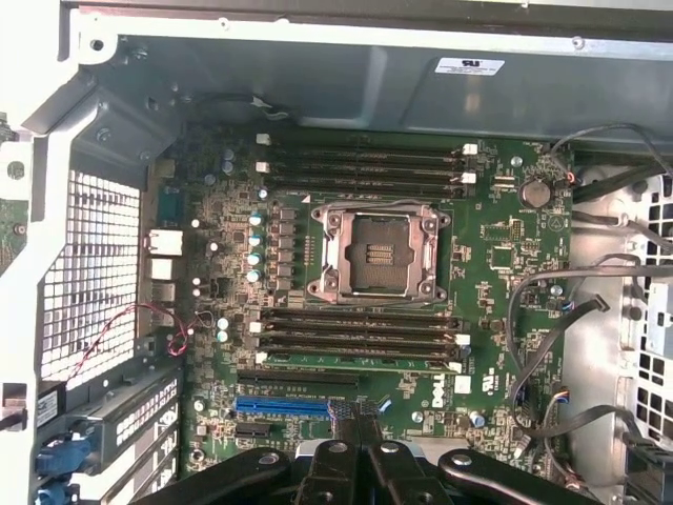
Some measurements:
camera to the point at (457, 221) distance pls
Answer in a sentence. Measured from the camera, the point at (457, 221) is 0.31 m away.
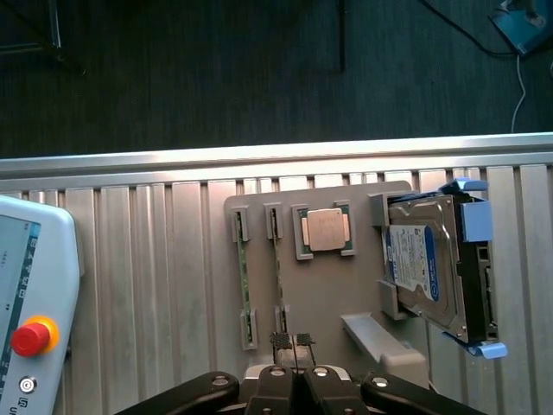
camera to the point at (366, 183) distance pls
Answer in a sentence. Measured from the camera, the point at (366, 183) is 0.38 m away.
